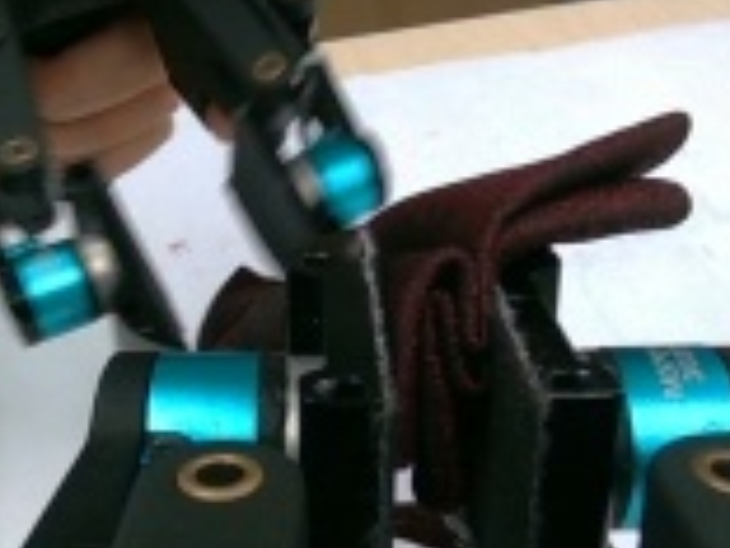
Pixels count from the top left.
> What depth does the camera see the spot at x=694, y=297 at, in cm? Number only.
41.5
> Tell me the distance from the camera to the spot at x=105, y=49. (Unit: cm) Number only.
22.7
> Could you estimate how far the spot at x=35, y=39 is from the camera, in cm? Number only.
21.9
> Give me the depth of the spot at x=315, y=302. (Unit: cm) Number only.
10.3
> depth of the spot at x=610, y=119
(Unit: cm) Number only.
53.1
